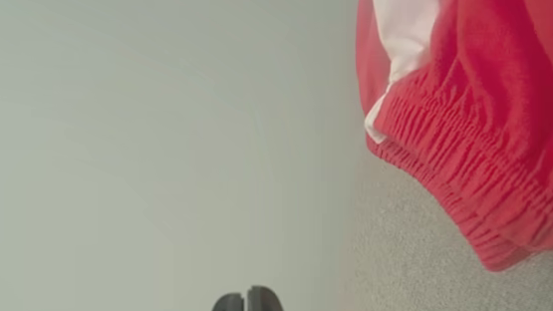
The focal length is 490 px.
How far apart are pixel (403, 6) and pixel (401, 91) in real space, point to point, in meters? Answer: Roughly 0.039 m.
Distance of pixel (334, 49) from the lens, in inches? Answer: The camera is 27.2 in from pixel (334, 49).
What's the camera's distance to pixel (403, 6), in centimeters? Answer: Pixel (403, 6) sits about 19.7 cm away.
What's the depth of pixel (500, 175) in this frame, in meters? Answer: I'd estimate 0.139 m.
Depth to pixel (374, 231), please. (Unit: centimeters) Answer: It's roughly 37.3 cm from the lens.
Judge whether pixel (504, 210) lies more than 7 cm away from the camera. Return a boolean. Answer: true
